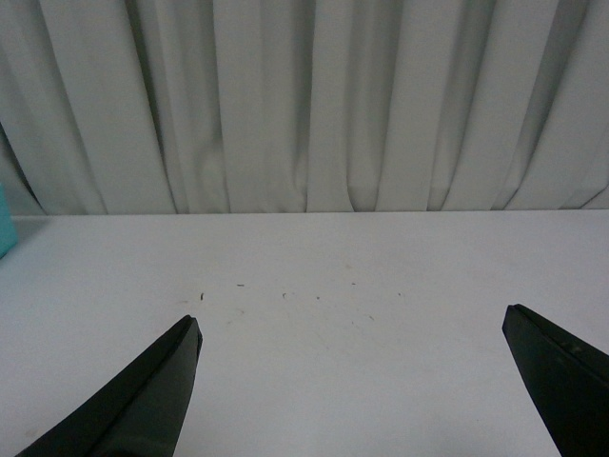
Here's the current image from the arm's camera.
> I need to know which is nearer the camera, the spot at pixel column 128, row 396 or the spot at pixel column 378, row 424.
The nearer one is the spot at pixel column 128, row 396.
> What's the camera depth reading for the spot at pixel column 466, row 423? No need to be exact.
It's about 14 inches away.
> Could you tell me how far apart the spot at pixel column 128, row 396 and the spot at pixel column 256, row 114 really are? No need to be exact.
It's about 21 inches.
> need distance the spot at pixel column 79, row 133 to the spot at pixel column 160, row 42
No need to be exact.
They're about 8 inches apart.
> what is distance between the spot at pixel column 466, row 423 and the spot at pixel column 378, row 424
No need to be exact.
About 3 inches, straight-line.
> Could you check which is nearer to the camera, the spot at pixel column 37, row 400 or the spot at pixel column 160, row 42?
The spot at pixel column 37, row 400, I think.
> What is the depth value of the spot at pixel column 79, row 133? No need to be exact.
Looks like 23 inches.
